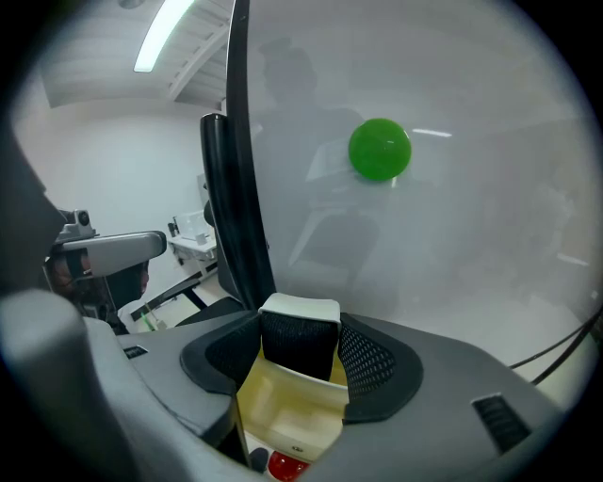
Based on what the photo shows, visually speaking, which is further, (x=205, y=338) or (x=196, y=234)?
(x=196, y=234)

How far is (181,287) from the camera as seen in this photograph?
72.5 centimetres

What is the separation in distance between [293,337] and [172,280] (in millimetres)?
2518

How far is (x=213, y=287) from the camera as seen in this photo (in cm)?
203.1

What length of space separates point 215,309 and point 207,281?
1.710 m

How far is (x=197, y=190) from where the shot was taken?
188.7cm

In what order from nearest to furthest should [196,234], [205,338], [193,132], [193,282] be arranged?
[205,338] < [193,282] < [196,234] < [193,132]

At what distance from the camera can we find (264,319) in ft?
0.319

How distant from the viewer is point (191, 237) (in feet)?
4.219

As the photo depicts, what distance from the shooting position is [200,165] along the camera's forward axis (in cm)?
184.5

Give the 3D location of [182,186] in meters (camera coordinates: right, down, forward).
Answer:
(-1.785, -0.805, 1.669)

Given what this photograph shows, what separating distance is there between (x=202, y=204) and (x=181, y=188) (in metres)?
0.413

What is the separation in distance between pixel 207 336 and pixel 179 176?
2.541m

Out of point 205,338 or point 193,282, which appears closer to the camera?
point 205,338

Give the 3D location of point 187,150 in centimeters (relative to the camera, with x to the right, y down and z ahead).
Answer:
(-175.8, -139.7, 161.0)

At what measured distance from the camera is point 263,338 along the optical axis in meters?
0.096

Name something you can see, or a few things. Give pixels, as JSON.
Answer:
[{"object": "round green magnet", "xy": [379, 150]}, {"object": "eraser", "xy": [300, 319]}, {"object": "whiteboard box", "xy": [284, 415]}]

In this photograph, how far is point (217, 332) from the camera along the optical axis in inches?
2.68
